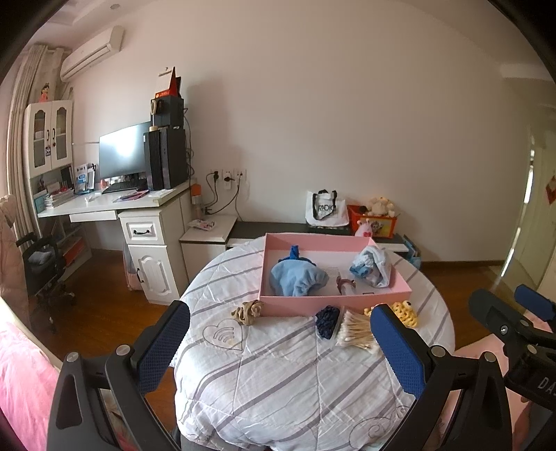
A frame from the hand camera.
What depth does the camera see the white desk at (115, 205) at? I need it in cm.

Roughly 139.5 centimetres.

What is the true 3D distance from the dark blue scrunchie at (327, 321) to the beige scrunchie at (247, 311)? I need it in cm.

Roughly 17.0 centimetres.

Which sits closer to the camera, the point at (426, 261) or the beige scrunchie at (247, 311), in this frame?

Looks like the beige scrunchie at (247, 311).

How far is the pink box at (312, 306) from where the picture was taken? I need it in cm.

Maybe 47.6 centimetres.

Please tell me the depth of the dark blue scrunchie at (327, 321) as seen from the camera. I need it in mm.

Roughly 442 millimetres.

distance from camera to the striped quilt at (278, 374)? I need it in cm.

34.9 centimetres from the camera.

